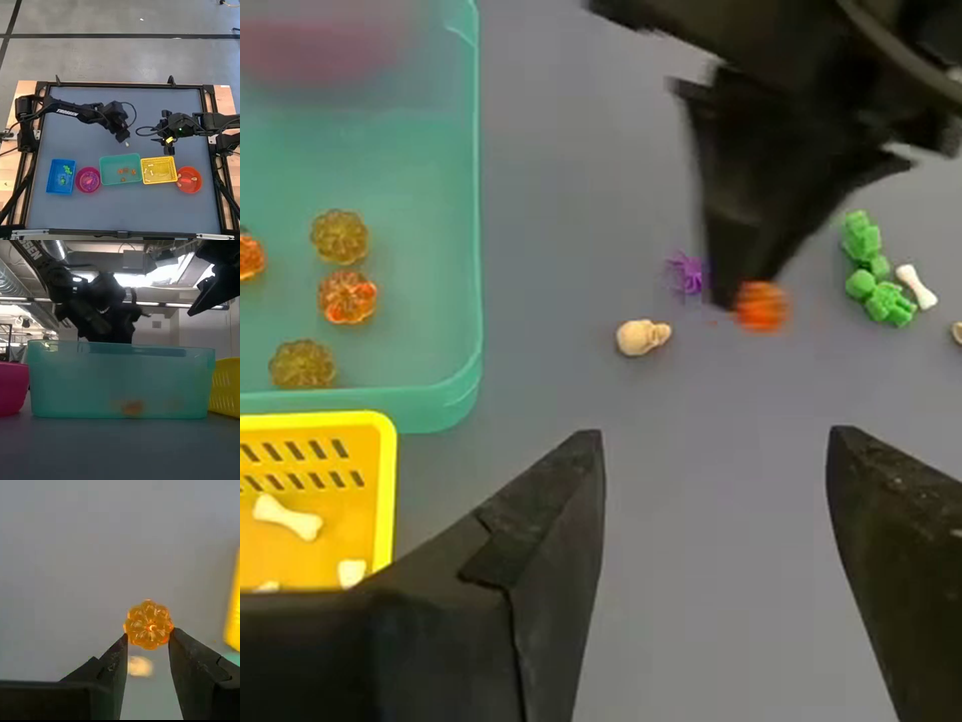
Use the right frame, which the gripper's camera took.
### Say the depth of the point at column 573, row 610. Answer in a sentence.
Looking through the camera, the point at column 573, row 610 is about 3.2 in away.

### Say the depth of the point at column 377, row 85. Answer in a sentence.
Looking through the camera, the point at column 377, row 85 is about 13.3 in away.

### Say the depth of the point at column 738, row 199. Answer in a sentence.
Looking through the camera, the point at column 738, row 199 is about 8.3 in away.

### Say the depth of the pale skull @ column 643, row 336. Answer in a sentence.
Looking through the camera, the pale skull @ column 643, row 336 is about 11.1 in away.

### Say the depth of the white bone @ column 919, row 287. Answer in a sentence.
Looking through the camera, the white bone @ column 919, row 287 is about 12.3 in away.

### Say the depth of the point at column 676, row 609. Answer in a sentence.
Looking through the camera, the point at column 676, row 609 is about 9.8 in away.

